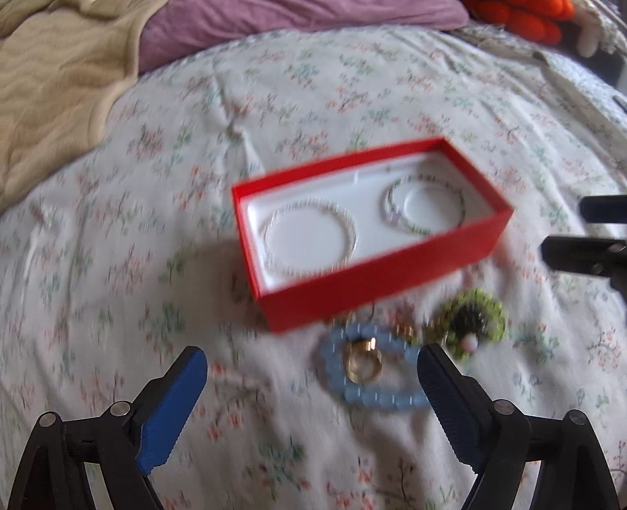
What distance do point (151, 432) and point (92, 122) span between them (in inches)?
18.03

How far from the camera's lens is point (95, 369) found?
0.593 ft

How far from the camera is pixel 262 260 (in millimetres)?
177

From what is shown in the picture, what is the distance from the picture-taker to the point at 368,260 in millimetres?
149

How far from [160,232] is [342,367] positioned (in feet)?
0.65

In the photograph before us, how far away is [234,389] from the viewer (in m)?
0.17

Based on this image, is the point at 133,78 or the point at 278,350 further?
the point at 133,78

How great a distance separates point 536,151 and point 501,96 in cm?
12.8

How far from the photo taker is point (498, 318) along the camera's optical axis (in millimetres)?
177

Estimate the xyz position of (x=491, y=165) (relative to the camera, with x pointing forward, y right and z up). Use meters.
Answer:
(0.257, 0.194, 0.107)

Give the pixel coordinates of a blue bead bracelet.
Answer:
[366,396]

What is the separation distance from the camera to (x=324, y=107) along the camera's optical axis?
1.044 ft

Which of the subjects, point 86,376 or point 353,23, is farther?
point 353,23

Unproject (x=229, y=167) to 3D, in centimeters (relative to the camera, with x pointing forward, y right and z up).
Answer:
(27.2, -8.6, 9.7)

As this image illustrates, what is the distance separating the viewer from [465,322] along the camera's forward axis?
177 millimetres

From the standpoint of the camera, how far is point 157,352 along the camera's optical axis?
0.18 meters

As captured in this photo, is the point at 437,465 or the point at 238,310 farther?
the point at 238,310

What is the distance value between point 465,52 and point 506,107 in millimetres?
153
